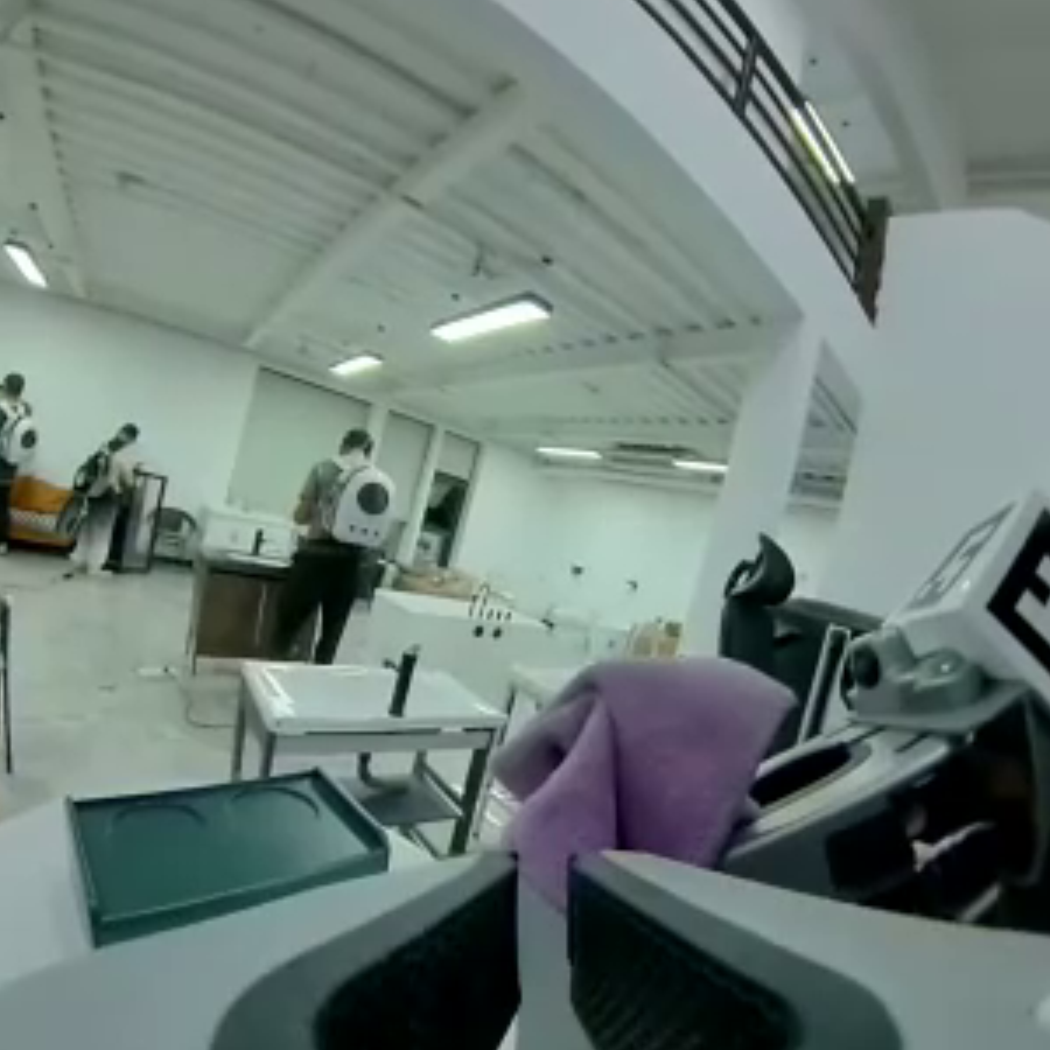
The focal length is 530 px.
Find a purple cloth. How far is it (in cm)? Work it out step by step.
Pixel: (645, 754)
Endpoints: (523, 800), (776, 731)
Apparent size = √((776 - 523)² + (800 - 731)²) = 262 px
True size ≈ 7.8 cm
Distance = focal length × true size / apparent size = 530 × 7.8 / 262 = 15.8 cm
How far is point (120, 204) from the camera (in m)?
2.44
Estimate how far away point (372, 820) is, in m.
0.45
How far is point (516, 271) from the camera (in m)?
2.93
